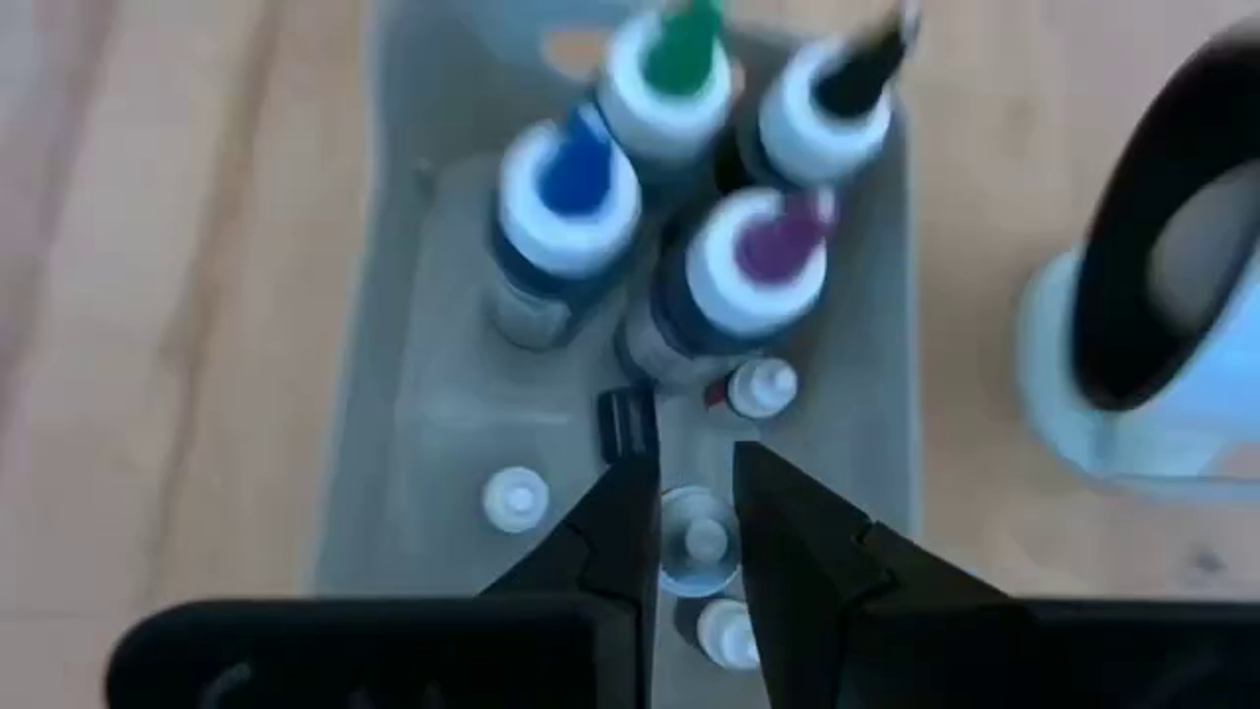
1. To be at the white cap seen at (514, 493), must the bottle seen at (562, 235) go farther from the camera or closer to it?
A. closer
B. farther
B. farther
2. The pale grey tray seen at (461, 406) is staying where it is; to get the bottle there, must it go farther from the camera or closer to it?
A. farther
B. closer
A. farther
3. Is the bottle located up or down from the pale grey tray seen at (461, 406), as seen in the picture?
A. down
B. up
B. up
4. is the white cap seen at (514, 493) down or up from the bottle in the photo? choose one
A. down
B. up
A. down
